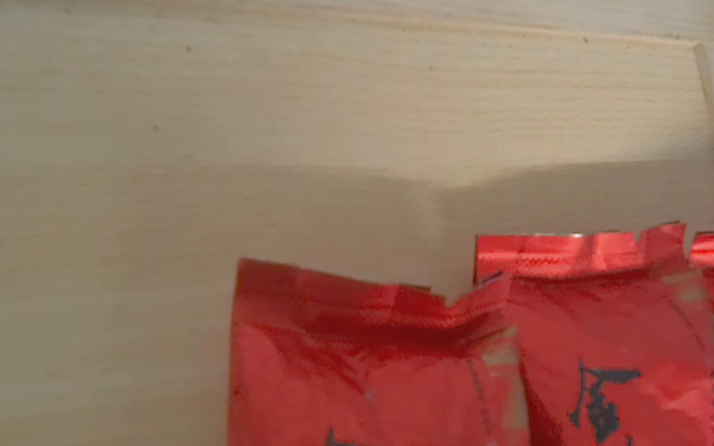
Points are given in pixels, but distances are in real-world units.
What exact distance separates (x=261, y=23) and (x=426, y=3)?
0.040 meters

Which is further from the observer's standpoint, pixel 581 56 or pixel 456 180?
pixel 581 56

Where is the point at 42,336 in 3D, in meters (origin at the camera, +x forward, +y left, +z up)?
(0.100, 0.052, -0.018)

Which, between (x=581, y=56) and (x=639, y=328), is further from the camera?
(x=581, y=56)

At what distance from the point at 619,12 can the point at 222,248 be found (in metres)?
0.122

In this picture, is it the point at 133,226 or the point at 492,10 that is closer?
the point at 133,226

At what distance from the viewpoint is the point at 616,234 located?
12.8cm

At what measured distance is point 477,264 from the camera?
123mm

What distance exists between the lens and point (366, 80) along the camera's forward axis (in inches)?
5.27

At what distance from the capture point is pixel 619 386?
11.1 centimetres

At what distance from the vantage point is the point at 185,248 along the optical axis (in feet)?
0.368

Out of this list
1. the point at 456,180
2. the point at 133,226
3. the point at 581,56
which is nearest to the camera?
the point at 133,226

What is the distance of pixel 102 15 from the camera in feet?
0.383

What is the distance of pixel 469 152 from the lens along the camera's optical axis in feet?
0.456

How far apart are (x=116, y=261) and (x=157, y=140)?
23 millimetres

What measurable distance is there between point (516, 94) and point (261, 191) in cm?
6.9

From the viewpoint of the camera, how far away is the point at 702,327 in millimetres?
120

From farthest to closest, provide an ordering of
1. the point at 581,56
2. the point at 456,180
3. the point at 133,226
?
the point at 581,56 → the point at 456,180 → the point at 133,226

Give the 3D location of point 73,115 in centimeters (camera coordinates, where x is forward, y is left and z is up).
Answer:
(11.1, 5.1, 1.8)

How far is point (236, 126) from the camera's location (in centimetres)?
12.1

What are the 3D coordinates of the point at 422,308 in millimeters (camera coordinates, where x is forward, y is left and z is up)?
(102, -12, -14)

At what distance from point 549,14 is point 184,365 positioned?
0.390ft

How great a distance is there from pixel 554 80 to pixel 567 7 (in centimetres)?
1.9
